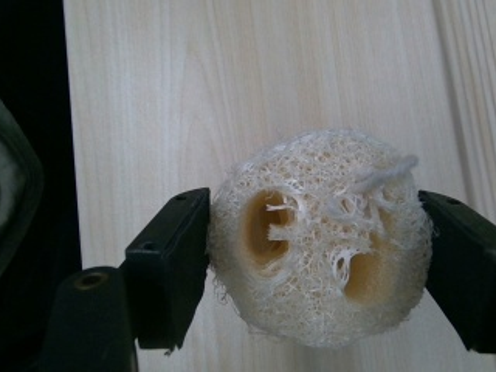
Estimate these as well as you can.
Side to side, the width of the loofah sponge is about 58 millimetres.
